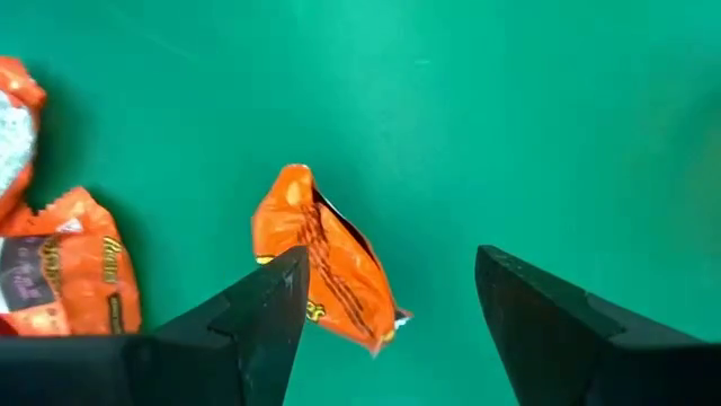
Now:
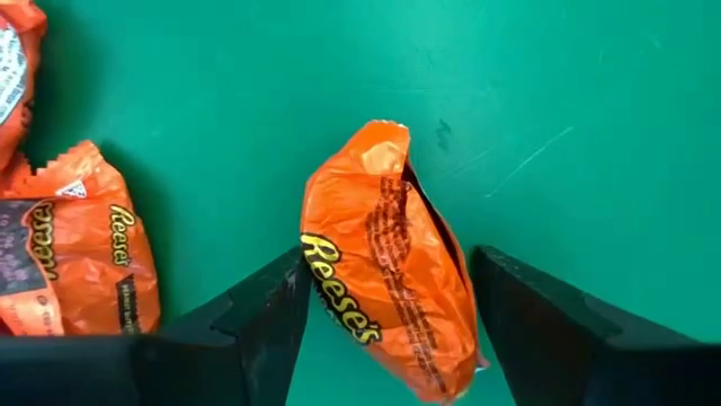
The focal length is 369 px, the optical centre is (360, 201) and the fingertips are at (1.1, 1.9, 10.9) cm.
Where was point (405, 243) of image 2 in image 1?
[327, 245]
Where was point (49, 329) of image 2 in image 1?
[56, 334]
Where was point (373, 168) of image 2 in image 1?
[293, 200]
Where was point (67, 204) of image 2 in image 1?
[68, 238]
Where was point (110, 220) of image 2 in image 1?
[102, 248]
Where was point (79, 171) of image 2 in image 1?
[74, 212]
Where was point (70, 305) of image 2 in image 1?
[72, 314]
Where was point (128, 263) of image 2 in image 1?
[117, 280]
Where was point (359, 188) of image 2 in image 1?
[288, 216]
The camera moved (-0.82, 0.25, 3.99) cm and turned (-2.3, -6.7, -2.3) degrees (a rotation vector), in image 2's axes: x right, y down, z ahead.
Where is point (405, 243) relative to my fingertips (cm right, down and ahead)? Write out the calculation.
Same point in image 1: (327, 245)
Lens distortion: small
With the camera's turn undone = (327, 245) rotated by (2.3, 6.7, 2.3) degrees = (369, 229)
Parallax in x = 369 - 405 = -36 px
Pixels from centre = 369 - 360 = 9 px
Depth = (focal length · move right - pixels from centre · move ahead) / parallax = (369 · (-0.82) - 9 · 3.99) / (-36) = (-302.58 - 35.91) / (-36) = -338.49 / (-36) = 9.4 cm
Right of the camera = (x - centre x) · depth / focal length = (405 - 360) · 9.4 / 369 = 1.1 cm
Down from the camera = (y - centre y) · depth / focal length = (243 - 201) · 9.4 / 369 = 1.1 cm
Offset = (right, down, depth) - fingertips = (1.1, 1.1, 9.4) - (1.1, 1.9, 10.9) = (0.0, -0.8, -1.5) cm
Between the fingers? maybe
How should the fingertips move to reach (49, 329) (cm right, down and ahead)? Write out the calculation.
Same point in image 1: (56, 334)
Lens distortion: small
With the camera's turn undone = (56, 334) rotated by (2.3, 6.7, 2.3) degrees = (121, 297)
Parallax in x = 121 - 49 = 72 px
Pixels from centre = 121 - 360 = -239 px
Depth = (focal length · move right - pixels from centre · move ahead) / parallax = (369 · (-0.82) - (-239) · 3.99) / 72 = (-302.58 - (-953.61)) / 72 = 651.03 / 72 = 9.0 cm
Right of the camera = (x - centre x) · depth / focal length = (49 - 360) · 9.0 / 369 = -7.6 cm
Down from the camera = (y - centre y) · depth / focal length = (329 - 201) · 9.0 / 369 = 3.1 cm
Offset = (right, down, depth) - fingertips = (-7.6, 3.1, 9.0) - (1.1, 1.9, 10.9) = (-8.7, 1.2, -1.9) cm
Between the fingers? no
